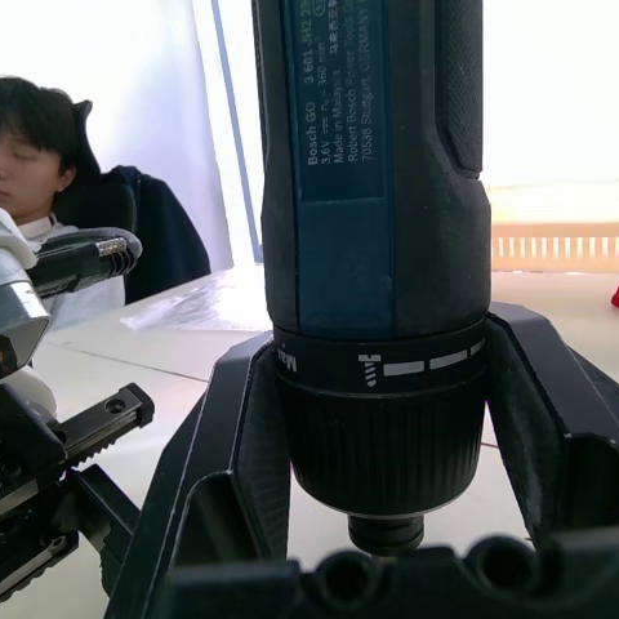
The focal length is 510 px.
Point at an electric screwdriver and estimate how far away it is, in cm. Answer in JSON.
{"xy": [375, 216], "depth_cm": 7.0}
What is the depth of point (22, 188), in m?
0.899
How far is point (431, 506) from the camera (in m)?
0.084
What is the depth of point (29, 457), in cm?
11.7
